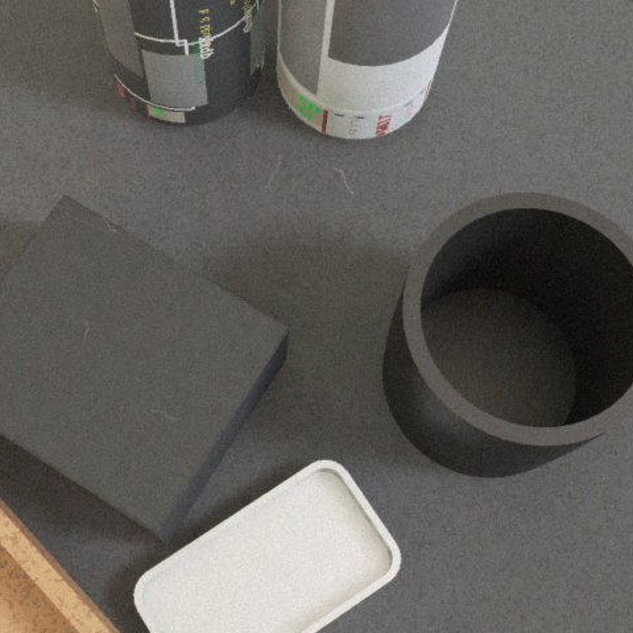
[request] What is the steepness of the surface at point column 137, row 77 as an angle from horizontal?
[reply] About 90 deg.
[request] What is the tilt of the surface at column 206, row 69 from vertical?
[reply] About 0 deg.
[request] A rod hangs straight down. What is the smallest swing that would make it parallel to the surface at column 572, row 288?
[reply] About 2 deg.
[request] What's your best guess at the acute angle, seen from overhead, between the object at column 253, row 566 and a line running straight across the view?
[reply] About 34 deg.
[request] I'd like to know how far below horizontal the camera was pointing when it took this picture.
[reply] About 72 deg.
